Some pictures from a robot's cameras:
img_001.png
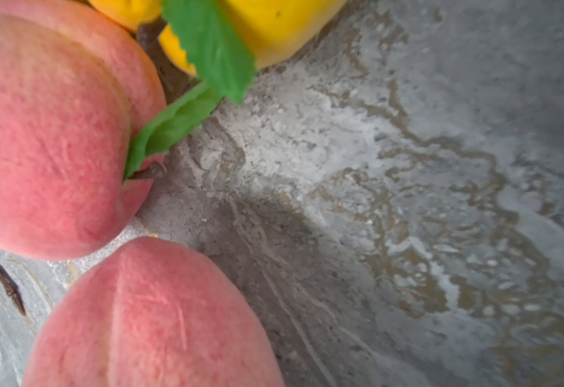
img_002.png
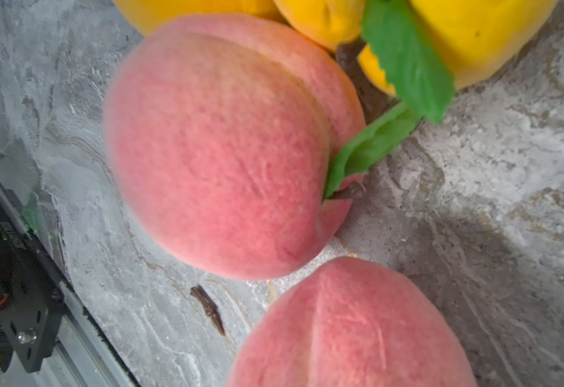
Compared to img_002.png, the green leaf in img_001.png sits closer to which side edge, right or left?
left

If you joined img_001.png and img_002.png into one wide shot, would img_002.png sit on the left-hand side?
yes

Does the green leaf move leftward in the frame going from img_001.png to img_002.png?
no

